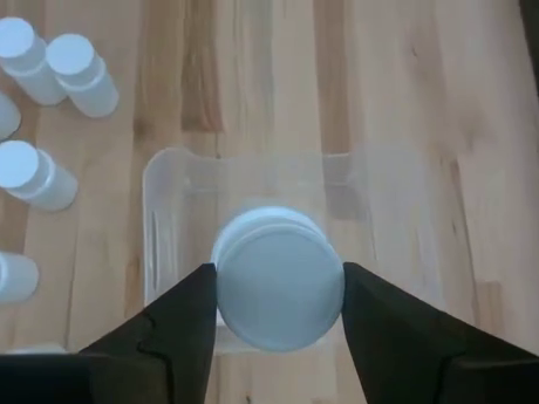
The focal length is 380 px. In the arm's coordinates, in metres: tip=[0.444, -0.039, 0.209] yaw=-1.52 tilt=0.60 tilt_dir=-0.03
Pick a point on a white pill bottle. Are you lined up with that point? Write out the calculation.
White pill bottle: pixel (278, 292)
Where the gripper would land if lowered vertically: (278, 279)
Offset right in the image ≈ -0.001 m
Offset up in the image ≈ -0.003 m
Image right, in the arm's axes = (cos(yaw), sin(yaw)) = (cos(-1.52), sin(-1.52)) = (0.051, -0.999)
Image up, in the arm's axes = (-sin(yaw), cos(yaw)) = (0.999, 0.051)
Move = offset right × image right + offset up × image up = -0.001 × (0.051, -0.999) + (-0.003) × (0.999, 0.051) = (-0.003, 0.001) m
New position = tip + move = (0.444, -0.039) + (-0.003, 0.001) = (0.441, -0.038) m
Length of the move = √((-0.003)² + 0.001²) = 0.003 m
Lined up (within 0.02 m)? 0.003 < 0.02, so yes
